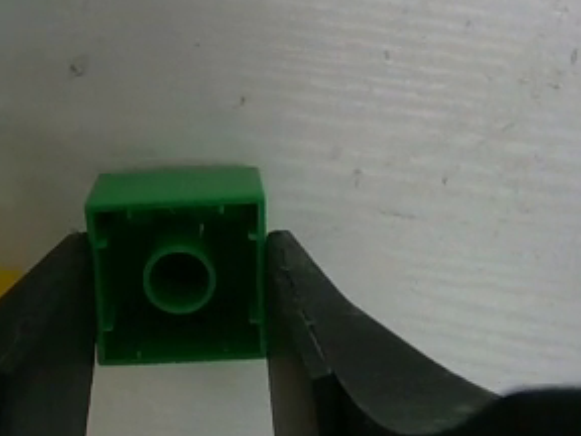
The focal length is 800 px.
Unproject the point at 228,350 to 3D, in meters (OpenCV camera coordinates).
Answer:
(-0.012, 0.024, 0.149)

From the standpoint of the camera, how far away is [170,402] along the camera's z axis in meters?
0.179

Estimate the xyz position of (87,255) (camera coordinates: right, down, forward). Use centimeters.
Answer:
(-3.4, 0.6, 13.4)

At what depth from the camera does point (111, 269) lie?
0.475 feet

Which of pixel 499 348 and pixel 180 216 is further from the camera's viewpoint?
pixel 499 348

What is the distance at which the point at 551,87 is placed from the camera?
6.40 inches

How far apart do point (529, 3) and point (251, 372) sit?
9.6 cm

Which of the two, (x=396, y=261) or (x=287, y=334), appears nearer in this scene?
(x=287, y=334)

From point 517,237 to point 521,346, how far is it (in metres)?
0.025

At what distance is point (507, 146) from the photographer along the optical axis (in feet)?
0.544

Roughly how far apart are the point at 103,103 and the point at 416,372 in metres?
0.094

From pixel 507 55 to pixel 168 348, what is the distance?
87mm

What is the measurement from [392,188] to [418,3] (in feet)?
0.124

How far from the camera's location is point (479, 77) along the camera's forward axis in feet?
0.526

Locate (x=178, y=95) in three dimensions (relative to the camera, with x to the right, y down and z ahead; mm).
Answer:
(-22, -24, 156)

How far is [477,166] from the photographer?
0.167 metres

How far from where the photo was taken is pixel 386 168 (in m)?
0.165

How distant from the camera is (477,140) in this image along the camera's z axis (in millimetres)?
165

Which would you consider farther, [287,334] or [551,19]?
[551,19]

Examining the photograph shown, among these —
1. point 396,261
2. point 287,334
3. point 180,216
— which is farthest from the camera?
point 396,261

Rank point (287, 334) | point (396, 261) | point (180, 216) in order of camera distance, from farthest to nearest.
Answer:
point (396, 261), point (180, 216), point (287, 334)

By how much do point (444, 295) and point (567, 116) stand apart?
4.5cm

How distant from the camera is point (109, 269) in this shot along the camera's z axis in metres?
0.144
